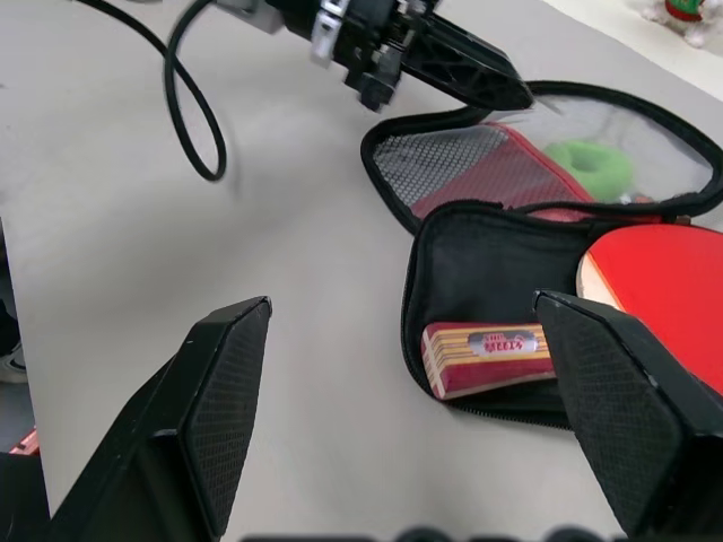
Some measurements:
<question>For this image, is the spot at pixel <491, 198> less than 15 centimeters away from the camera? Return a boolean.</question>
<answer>false</answer>
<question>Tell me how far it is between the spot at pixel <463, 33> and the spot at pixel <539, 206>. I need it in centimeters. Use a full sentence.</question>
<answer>As the crow flies, the spot at pixel <463, 33> to the spot at pixel <539, 206> is 10.7 centimeters.</answer>
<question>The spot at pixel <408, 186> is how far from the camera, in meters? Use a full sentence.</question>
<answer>Along the camera's viewing axis, the spot at pixel <408, 186> is 0.284 meters out.</answer>
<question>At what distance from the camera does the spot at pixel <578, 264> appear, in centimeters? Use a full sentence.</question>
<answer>From where the picture was taken, the spot at pixel <578, 264> is about 24.3 centimeters away.</answer>
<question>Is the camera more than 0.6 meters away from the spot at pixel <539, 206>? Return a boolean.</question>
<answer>false</answer>
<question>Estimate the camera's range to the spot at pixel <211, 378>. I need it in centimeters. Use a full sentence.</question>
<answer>The camera sees the spot at pixel <211, 378> at a depth of 6.7 centimeters.</answer>
